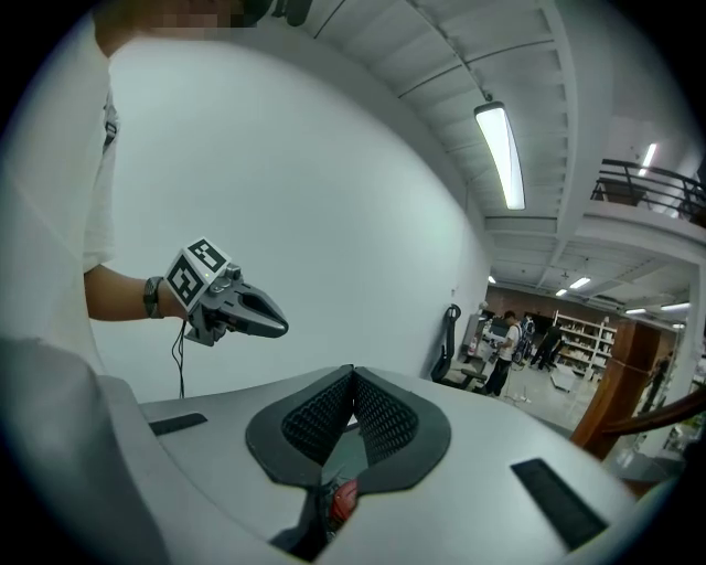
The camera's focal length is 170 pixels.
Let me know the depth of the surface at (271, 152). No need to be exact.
The camera is separated from the surface at (271, 152) by 50 centimetres.
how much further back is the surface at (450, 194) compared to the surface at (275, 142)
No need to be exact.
Relative to the surface at (275, 142), the surface at (450, 194) is further back by 82 centimetres.
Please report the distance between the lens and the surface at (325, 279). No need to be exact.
In this image, the depth of the surface at (325, 279) is roughly 75 centimetres.
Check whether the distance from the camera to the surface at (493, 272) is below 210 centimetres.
nope
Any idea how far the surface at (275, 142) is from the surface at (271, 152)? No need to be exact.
The segment joining the surface at (275, 142) and the surface at (271, 152) has a length of 5 centimetres.
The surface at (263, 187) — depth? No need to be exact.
The distance from the camera to the surface at (263, 187) is 52 centimetres.
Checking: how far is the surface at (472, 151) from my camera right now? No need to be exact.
The z-distance from the camera to the surface at (472, 151) is 109 centimetres.
